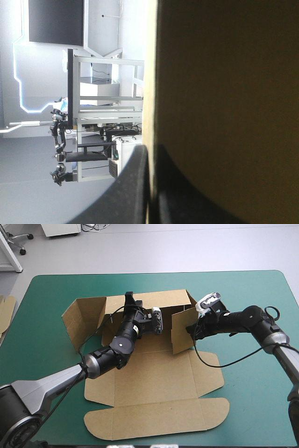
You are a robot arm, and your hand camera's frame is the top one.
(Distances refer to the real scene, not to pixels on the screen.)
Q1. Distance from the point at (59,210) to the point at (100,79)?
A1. Roughly 9.2 feet.

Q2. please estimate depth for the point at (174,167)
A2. Roughly 0.3 feet.

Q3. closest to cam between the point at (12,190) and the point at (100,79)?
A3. The point at (12,190).

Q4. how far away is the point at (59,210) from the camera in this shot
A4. Roughly 9.8 feet.

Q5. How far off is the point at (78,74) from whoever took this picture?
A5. Roughly 7.2 feet.

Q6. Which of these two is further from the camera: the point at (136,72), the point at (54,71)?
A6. The point at (54,71).

